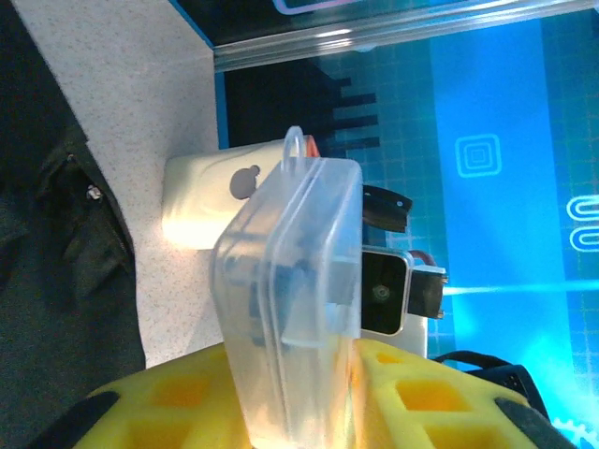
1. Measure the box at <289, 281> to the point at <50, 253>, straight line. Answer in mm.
256 mm
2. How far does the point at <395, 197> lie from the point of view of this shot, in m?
0.504 m
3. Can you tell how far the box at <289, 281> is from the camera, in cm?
5.3 cm
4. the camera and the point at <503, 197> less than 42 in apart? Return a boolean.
true
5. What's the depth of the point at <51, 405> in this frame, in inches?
9.4 in
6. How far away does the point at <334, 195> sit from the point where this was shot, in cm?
7.2 cm
